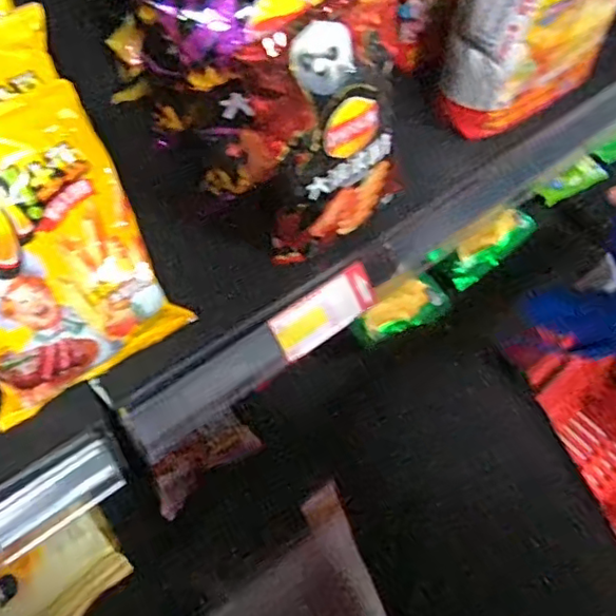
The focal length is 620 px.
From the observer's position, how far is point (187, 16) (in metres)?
0.377

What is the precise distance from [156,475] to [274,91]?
18.99 inches

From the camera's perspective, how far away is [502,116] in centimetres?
56.6

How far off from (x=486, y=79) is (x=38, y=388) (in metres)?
0.430

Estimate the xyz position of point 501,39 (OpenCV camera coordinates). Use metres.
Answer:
(0.152, -0.215, 0.482)

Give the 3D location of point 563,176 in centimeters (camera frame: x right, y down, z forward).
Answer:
(35.8, -19.3, 90.5)

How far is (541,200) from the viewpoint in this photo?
0.899 meters

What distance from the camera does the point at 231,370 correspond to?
2.437 ft

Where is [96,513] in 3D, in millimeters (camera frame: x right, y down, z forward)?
(-224, 208, 665)

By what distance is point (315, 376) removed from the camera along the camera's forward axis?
29.69 inches

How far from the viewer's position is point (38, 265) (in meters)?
0.403

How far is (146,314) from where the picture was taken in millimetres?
442

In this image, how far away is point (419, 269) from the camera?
0.830 m

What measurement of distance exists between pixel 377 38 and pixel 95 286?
262 millimetres

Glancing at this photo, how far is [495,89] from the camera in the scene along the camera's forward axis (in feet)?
1.731

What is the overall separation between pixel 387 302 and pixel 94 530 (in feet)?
1.381
